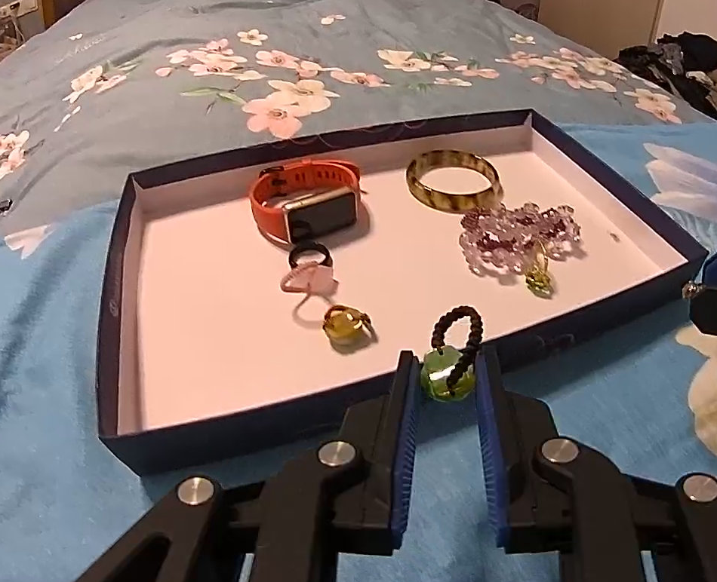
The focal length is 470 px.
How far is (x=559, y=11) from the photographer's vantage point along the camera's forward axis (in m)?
2.016

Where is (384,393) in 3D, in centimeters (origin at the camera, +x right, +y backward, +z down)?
(0.9, -16.9, 3.8)

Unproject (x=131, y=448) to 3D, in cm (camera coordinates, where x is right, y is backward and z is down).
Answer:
(-8.5, -14.9, 5.8)

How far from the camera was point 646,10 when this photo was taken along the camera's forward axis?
1.452 m

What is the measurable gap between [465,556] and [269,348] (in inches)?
4.78

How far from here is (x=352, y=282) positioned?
0.779ft

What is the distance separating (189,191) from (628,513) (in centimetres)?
28.8

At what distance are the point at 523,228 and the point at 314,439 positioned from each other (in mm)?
163

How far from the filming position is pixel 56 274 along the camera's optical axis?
9.49 inches

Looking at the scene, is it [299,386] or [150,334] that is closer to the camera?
[299,386]

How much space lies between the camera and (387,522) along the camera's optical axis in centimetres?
7.2

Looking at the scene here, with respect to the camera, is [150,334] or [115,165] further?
[115,165]

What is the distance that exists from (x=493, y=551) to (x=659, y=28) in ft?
6.985

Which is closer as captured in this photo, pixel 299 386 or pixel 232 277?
pixel 299 386

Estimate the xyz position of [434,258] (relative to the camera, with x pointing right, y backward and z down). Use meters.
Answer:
(0.041, -0.248, -0.017)

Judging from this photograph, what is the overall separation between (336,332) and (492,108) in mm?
486

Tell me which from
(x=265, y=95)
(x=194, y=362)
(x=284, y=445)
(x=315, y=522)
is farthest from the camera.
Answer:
(x=265, y=95)

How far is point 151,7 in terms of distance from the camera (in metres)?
1.128

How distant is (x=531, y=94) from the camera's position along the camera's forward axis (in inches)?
24.62

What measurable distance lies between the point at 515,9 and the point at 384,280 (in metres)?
2.633

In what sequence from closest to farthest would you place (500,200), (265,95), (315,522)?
(315,522) < (500,200) < (265,95)

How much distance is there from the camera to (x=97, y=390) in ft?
0.509

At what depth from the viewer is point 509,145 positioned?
328 mm
